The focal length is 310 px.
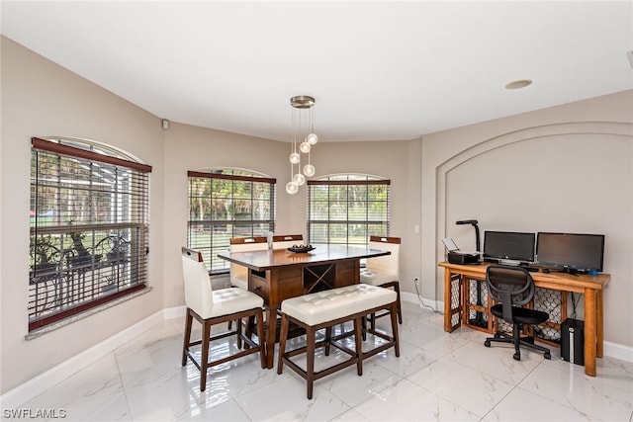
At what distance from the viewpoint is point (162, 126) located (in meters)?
3.79

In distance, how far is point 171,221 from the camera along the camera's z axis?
3.91 metres

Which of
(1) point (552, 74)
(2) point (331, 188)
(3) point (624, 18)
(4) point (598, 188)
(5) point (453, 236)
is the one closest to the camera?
(3) point (624, 18)

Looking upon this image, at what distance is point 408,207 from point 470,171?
102 centimetres

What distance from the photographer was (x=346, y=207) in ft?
16.6

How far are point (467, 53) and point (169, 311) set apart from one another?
13.5 feet

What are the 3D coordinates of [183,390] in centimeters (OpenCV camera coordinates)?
(-101, 136, 236)

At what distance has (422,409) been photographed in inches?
85.2

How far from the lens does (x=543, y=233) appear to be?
327cm

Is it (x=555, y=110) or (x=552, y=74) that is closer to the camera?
(x=552, y=74)

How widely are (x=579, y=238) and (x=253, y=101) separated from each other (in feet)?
11.4

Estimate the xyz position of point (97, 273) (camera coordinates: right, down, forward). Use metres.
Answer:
(-2.07, 0.59, 2.96)

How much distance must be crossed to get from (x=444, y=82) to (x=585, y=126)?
5.44 feet

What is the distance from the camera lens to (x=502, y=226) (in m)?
3.77

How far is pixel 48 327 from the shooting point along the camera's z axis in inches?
94.5

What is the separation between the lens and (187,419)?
2045 mm

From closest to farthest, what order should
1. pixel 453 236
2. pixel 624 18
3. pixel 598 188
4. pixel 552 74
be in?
pixel 624 18 → pixel 552 74 → pixel 598 188 → pixel 453 236

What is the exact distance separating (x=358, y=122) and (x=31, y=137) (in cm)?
311

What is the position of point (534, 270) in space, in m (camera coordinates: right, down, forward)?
(2.15, 0.58, 3.08)

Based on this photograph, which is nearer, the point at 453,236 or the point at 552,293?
the point at 552,293

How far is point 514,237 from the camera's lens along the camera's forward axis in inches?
136

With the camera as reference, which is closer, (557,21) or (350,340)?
(557,21)

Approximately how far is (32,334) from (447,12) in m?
3.47
